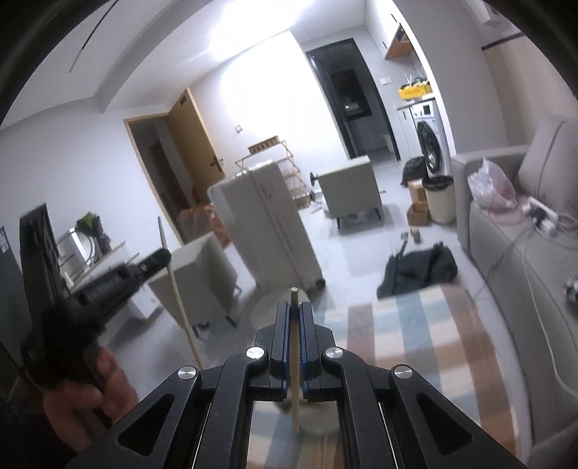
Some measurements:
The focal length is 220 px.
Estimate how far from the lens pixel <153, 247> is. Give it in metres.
approx. 2.115 m
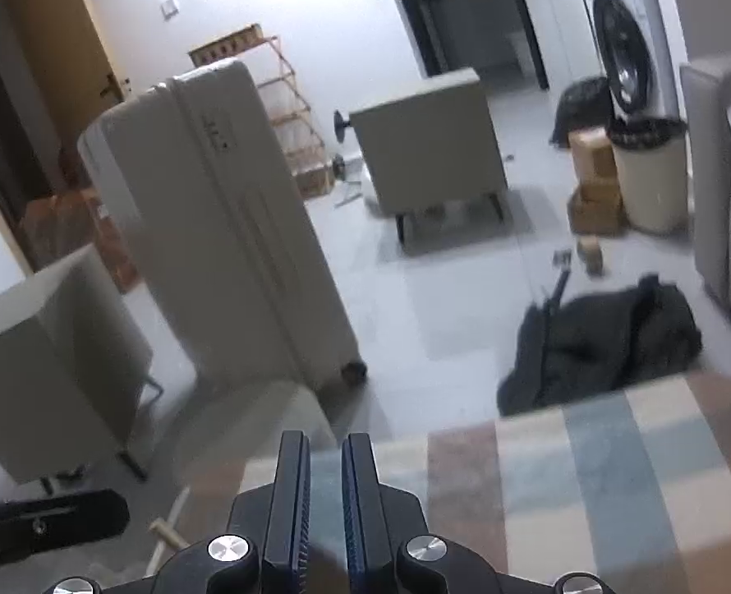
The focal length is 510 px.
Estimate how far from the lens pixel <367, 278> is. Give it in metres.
approx. 1.583 m
